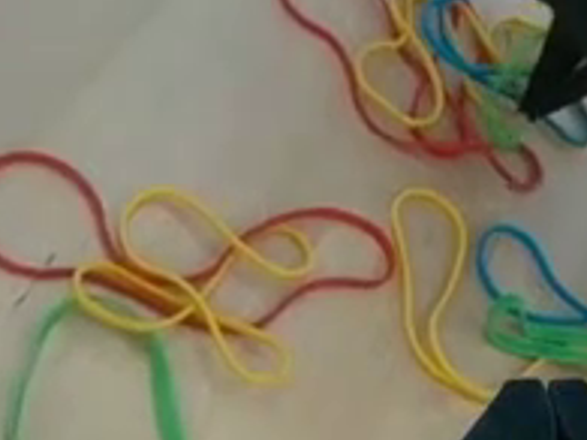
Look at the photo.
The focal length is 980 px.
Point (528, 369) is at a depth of 337 millimeters.
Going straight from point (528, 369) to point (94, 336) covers 148 millimeters.
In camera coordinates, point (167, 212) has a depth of 325 millimeters.
